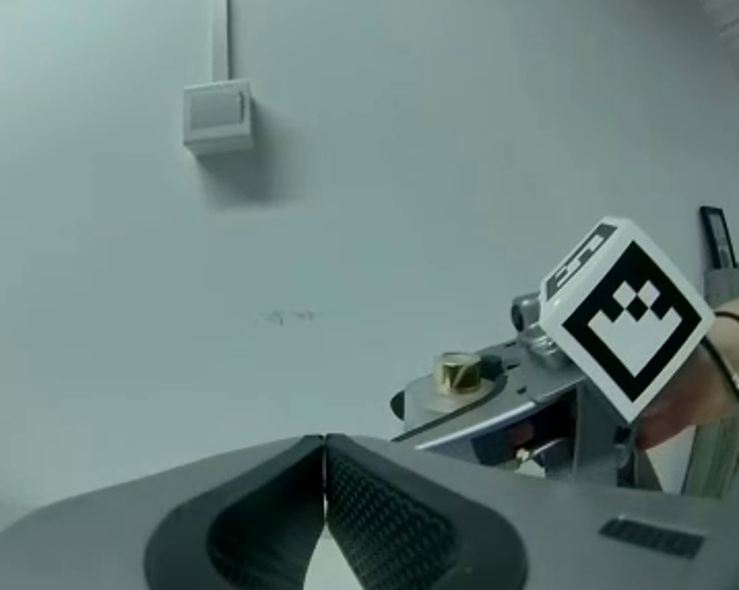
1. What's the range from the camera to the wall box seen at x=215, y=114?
about 323 millimeters
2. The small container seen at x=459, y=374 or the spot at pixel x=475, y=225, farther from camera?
the spot at pixel x=475, y=225
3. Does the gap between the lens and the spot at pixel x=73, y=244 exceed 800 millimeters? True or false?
false
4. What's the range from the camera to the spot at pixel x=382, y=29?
about 412 millimeters
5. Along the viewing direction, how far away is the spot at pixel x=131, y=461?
about 345 millimeters
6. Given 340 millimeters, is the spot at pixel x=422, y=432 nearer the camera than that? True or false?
true
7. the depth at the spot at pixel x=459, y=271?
about 436 millimeters
